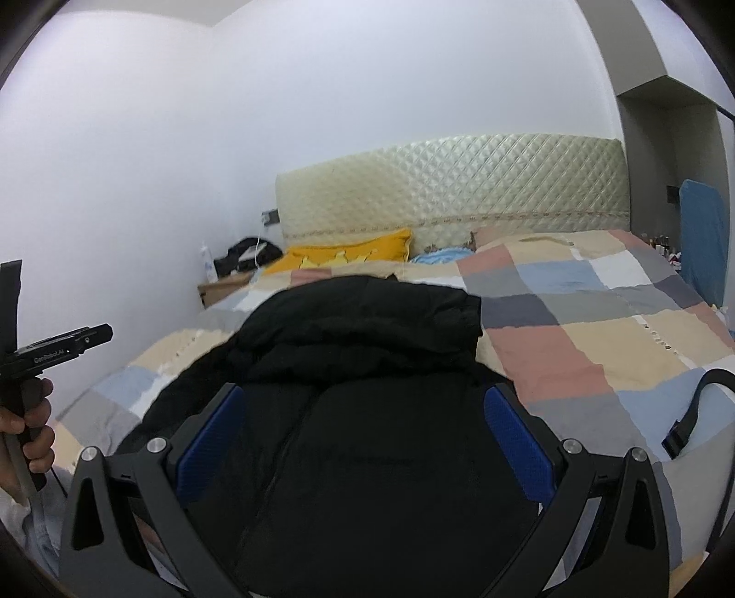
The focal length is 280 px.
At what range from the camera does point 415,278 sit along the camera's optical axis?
0.89m

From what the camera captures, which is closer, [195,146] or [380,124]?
[380,124]

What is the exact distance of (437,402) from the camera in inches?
13.28

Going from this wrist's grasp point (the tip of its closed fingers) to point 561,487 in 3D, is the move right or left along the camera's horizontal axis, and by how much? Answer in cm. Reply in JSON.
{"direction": "right", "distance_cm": 4.9}

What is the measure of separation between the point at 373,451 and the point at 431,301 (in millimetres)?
246

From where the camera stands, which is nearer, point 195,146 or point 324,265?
point 324,265

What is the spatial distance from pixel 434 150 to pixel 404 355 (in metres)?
0.99

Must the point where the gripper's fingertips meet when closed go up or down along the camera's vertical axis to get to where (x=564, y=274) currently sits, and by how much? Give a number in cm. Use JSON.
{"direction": "up", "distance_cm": 11.8}

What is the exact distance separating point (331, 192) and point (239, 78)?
107.1 cm

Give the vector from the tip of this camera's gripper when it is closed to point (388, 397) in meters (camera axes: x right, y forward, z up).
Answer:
(0.031, 0.228, -0.088)

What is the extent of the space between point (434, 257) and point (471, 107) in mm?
720

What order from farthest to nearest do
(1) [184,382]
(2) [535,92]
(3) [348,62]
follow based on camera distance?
(3) [348,62]
(2) [535,92]
(1) [184,382]

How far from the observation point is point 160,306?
1187 mm

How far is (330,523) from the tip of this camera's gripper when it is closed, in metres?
0.18

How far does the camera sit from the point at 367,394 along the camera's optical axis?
36.8cm

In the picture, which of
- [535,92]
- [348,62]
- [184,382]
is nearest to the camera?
[184,382]

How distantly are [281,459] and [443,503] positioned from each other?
182 mm

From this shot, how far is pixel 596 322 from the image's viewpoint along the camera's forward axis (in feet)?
1.53

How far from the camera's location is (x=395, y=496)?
0.705 ft

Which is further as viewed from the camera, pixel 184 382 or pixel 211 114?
pixel 211 114

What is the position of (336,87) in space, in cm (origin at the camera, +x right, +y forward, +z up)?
(-13.9, 110.8, 107.3)

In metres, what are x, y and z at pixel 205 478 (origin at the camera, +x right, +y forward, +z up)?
(-0.051, 0.067, -0.056)

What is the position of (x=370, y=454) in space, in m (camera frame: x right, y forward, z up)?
(0.007, 0.271, -0.162)

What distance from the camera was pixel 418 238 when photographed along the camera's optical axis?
3.936 ft

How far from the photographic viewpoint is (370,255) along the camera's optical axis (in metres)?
1.02

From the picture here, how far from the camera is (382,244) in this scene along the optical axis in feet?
3.63

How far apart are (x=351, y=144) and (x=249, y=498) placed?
4.537ft
